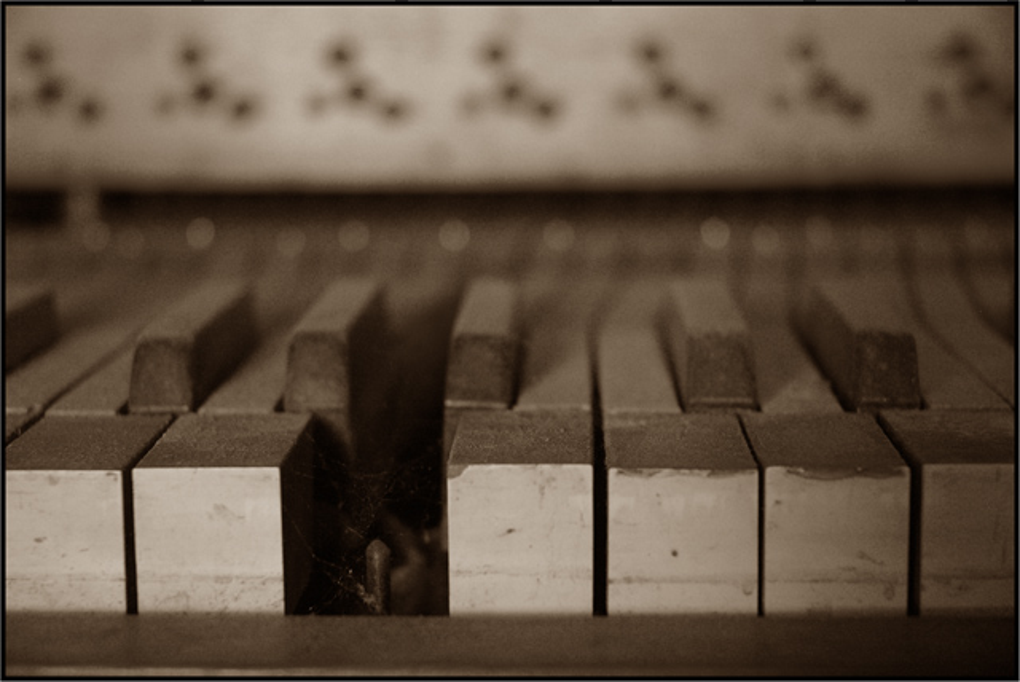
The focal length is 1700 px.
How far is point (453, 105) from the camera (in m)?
0.393
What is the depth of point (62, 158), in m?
0.403
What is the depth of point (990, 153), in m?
0.391
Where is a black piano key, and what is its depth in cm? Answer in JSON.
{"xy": [710, 346], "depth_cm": 30.0}
